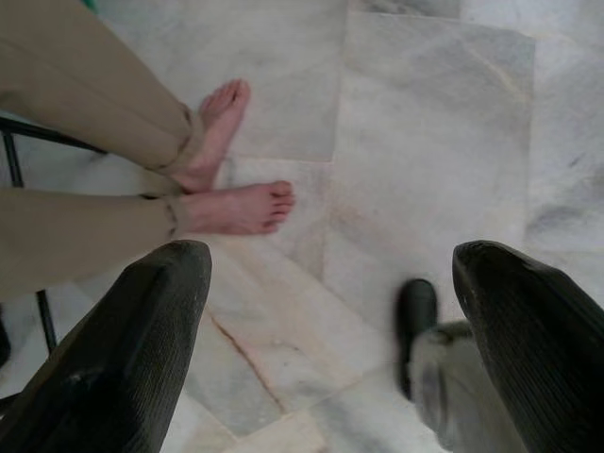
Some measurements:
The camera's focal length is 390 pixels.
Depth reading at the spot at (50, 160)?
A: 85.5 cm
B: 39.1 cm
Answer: A
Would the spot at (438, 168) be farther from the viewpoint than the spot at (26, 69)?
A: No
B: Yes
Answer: B
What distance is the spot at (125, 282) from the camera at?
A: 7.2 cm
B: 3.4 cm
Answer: A
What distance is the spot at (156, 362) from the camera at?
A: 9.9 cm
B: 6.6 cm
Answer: B
